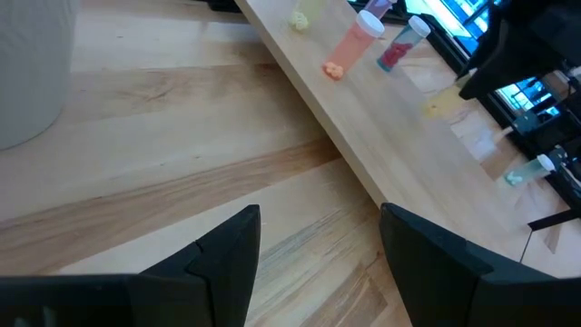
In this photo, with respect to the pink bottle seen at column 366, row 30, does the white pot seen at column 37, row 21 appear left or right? Left.
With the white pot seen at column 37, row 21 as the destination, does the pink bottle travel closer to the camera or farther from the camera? Closer.
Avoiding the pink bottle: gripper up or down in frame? Down.
